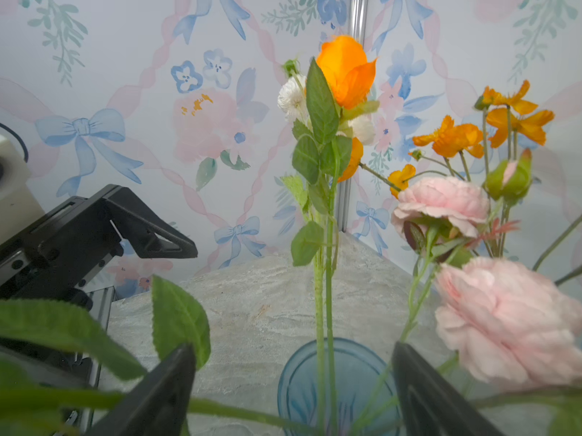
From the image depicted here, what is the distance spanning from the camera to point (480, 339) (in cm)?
13.1

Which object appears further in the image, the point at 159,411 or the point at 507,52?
the point at 507,52

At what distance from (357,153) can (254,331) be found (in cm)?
40.3

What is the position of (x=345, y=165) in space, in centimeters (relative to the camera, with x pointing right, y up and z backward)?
(4.9, 4.5, -22.1)

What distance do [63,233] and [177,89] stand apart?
465 millimetres

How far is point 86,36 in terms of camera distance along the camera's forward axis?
447mm

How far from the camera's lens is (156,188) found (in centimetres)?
59.6

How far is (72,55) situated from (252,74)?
0.34 m

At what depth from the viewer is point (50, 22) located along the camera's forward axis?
1.387 ft

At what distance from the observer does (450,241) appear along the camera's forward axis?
0.661ft

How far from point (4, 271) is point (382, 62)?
0.79 meters

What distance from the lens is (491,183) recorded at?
194mm

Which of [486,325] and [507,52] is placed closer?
[486,325]

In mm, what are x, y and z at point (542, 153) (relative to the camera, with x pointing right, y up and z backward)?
(436, 105, -418)

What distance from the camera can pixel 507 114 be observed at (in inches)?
13.05

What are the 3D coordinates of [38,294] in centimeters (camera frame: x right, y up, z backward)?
(-17.4, -4.9, -17.0)

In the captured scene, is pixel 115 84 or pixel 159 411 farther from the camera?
pixel 115 84

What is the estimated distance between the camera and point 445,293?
158mm

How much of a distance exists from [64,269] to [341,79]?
254mm

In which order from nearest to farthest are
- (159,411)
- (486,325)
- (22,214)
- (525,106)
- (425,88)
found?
(159,411)
(486,325)
(22,214)
(525,106)
(425,88)

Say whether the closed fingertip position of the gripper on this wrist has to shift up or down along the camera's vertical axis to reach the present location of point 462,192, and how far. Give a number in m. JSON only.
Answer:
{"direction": "up", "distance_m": 0.069}

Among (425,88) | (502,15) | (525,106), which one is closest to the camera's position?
(525,106)

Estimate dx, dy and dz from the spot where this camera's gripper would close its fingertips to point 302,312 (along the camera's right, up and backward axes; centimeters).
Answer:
(2.5, -15.1, -46.1)

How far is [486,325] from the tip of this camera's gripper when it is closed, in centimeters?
11.0

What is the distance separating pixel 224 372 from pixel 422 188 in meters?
0.43

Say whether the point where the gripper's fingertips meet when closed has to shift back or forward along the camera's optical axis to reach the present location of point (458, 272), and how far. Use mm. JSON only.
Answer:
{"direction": "forward", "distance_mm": 57}

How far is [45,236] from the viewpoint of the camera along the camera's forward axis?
16.6 centimetres
